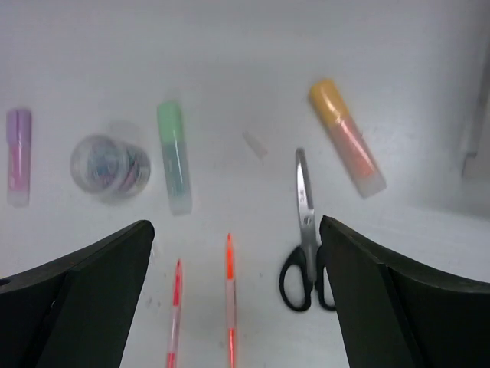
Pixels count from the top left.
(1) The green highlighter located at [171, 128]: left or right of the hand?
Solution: Left
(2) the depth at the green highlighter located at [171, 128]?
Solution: 31.7 cm
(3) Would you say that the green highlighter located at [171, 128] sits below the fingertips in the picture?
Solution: No
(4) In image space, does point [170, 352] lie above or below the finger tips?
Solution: Below
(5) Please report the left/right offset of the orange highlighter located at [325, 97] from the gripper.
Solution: 8.1 cm right
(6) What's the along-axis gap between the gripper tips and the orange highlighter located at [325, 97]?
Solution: 16.6 cm
